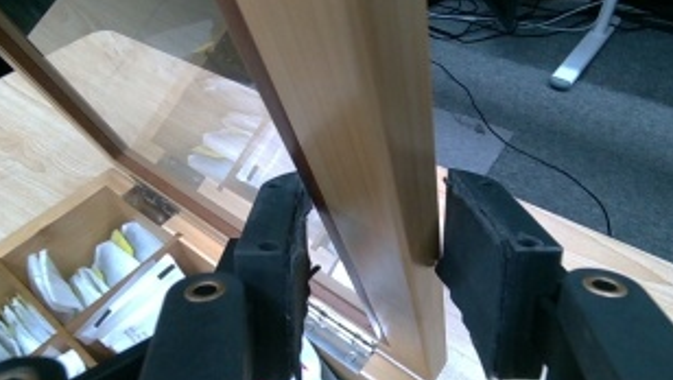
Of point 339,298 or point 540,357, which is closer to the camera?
point 540,357

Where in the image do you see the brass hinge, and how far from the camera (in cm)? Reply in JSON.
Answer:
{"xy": [341, 335], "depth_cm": 21.4}

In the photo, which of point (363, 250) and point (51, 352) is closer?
point (363, 250)

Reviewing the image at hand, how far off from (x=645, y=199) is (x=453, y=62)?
2.458 feet

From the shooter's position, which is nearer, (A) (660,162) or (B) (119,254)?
(B) (119,254)

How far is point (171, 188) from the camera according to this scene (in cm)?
27.1

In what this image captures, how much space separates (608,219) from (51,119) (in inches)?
46.11

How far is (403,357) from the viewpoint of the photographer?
190mm

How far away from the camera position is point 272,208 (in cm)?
8.8

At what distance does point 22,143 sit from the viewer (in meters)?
0.438

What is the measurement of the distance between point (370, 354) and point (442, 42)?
5.507 feet

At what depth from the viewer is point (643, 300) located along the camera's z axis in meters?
0.065

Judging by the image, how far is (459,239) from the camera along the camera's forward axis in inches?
3.67

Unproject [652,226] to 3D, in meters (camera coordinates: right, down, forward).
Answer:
(0.753, 0.086, 1.127)

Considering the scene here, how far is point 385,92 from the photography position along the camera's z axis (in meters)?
0.060

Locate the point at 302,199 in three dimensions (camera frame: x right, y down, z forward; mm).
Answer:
(-7, 2, 94)

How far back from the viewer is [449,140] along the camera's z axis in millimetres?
1372

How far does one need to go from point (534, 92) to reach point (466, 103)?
0.226 m
